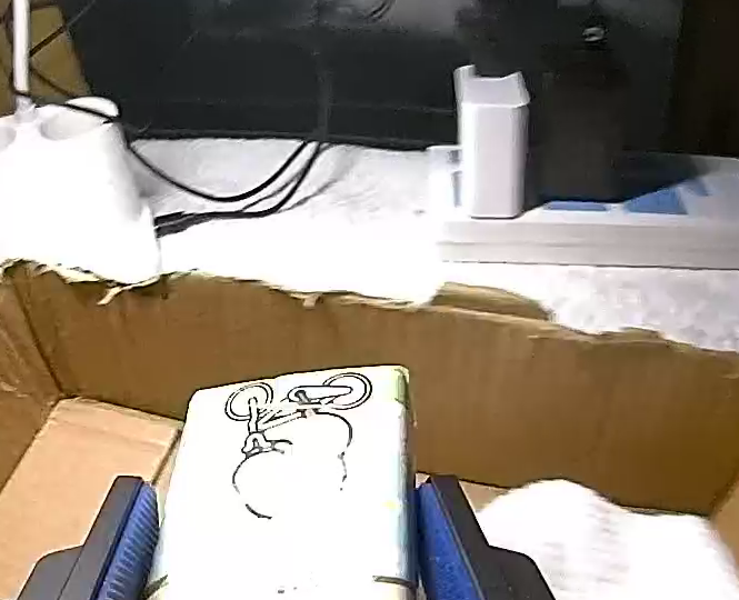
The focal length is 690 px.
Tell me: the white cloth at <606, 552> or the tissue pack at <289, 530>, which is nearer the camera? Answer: The tissue pack, it seems.
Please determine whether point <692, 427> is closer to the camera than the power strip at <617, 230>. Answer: Yep.
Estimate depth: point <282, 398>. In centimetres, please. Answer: I'd say 13cm.
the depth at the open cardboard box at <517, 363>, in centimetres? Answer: Roughly 19cm.
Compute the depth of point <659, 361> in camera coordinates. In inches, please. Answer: Maybe 7in.
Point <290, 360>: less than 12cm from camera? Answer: Nope.
